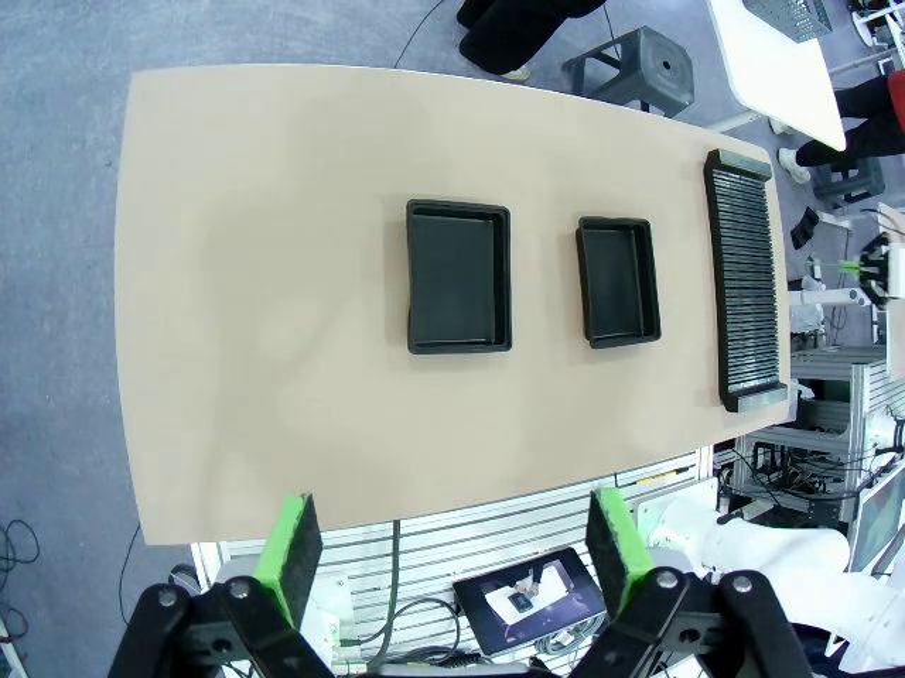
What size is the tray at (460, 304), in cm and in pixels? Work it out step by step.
True size ≈ 19.0 cm
Edges: (458, 203), (460, 351)
Apparent size = √((460 − 458)² + (351 − 203)²) = 148 px
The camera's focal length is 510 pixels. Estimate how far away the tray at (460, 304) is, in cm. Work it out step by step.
Depth = focal length × true size ÷ apparent size = 510 × 19.0 ÷ 148 = 65.5 cm
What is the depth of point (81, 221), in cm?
116.6
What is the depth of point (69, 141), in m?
1.130
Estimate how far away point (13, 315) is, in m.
1.093
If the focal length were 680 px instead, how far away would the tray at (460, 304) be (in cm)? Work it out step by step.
Depth = focal length × true size ÷ apparent size = 680 × 19.0 ÷ 148 = 87.3 cm
